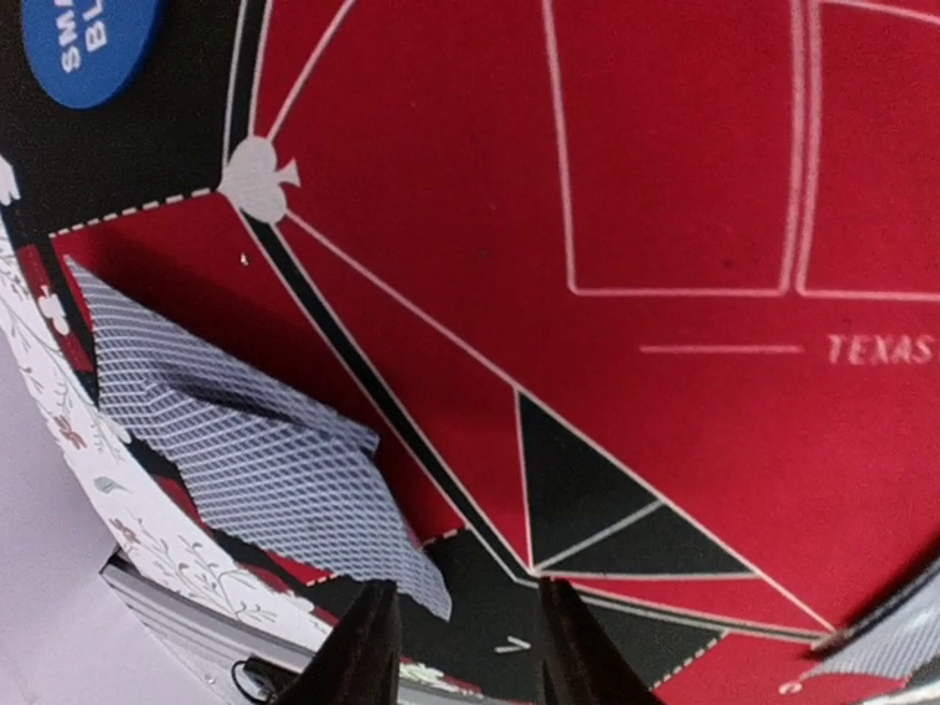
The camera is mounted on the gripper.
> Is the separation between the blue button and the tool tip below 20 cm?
yes
